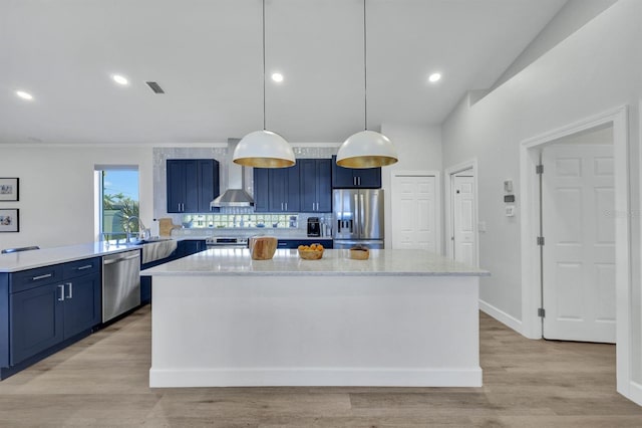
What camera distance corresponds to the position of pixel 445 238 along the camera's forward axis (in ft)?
16.1

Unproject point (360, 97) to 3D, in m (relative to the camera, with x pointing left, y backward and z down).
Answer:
(-0.57, -4.43, -1.67)

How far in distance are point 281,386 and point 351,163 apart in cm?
193

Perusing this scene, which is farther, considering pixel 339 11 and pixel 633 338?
pixel 339 11

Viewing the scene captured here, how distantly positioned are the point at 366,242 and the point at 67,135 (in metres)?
5.48

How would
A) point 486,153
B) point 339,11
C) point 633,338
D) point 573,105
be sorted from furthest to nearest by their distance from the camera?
point 486,153
point 339,11
point 573,105
point 633,338

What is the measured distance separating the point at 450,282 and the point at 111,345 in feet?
10.2

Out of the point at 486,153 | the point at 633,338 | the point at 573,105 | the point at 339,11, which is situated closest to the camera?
the point at 633,338

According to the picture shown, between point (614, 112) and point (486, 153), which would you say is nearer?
point (614, 112)

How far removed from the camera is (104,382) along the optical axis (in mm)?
2285

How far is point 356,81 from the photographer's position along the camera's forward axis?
162 inches

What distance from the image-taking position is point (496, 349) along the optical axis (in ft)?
9.27

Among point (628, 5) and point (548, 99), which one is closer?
point (628, 5)

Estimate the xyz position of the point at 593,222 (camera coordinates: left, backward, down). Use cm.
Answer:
(-260, -293, 8)

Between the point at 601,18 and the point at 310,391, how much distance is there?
346 centimetres

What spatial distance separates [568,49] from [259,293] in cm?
325

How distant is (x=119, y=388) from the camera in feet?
7.23

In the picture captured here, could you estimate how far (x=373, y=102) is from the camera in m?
4.54

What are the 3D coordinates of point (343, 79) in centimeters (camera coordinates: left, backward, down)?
(-30, -407, -177)

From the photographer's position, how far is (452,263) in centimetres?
237

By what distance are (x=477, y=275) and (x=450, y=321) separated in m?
0.39

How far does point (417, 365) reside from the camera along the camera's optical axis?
2.21 m

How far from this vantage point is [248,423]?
1828 mm
